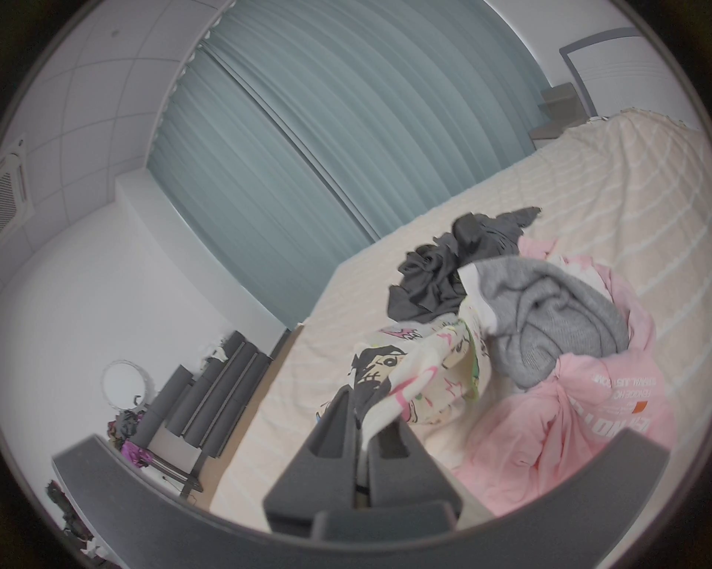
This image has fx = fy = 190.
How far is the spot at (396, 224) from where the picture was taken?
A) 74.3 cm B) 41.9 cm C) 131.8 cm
C
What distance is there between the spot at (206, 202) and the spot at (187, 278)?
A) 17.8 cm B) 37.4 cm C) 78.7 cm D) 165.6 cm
C
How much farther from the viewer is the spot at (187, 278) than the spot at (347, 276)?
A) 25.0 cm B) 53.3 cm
B
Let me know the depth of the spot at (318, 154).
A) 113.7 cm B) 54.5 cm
A
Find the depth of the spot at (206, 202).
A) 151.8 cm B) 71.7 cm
A
